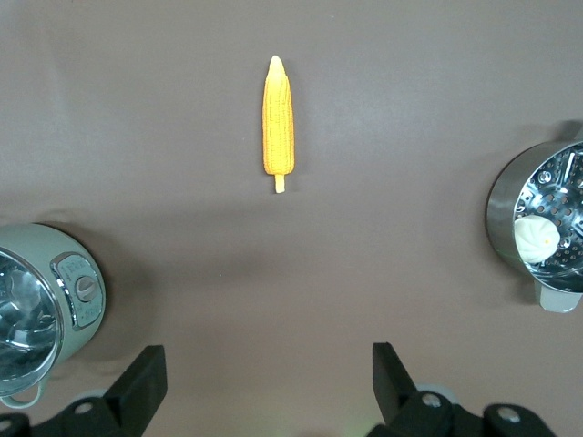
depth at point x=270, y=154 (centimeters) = 54.3
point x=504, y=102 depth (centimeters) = 56.3
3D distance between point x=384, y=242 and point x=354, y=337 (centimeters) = 18.4
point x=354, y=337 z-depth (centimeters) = 64.1
